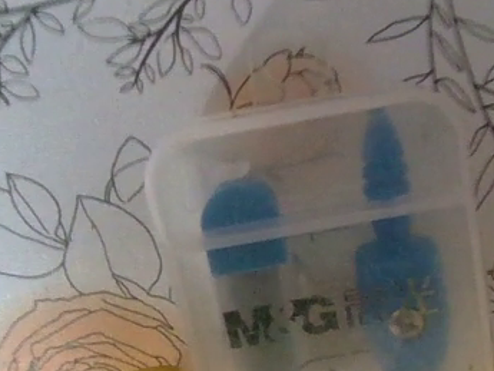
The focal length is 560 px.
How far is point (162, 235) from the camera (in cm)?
8.3
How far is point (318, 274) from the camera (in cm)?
8.0
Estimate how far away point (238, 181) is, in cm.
8.0
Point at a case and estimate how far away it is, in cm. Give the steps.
Location: (317, 228)
Edges: (189, 344), (485, 300)
Apparent size = √((485 − 189)² + (344 − 300)²) = 299 px
Physical size ≈ 4.6 cm
Distance = focal length × physical size ÷ apparent size = 560 × 4.6 ÷ 299 = 8.6 cm
